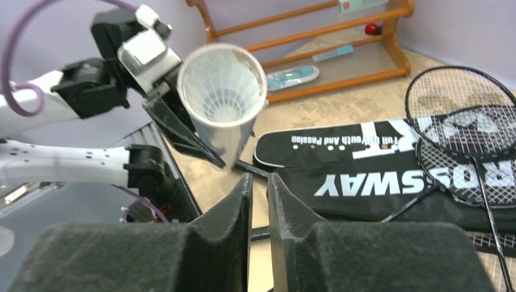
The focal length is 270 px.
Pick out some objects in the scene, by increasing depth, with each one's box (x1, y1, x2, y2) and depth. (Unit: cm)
- badminton racket: [405, 66, 516, 291], 54.7 cm
- wooden rack: [185, 0, 414, 103], 67.8 cm
- red ball: [364, 23, 378, 35], 77.4 cm

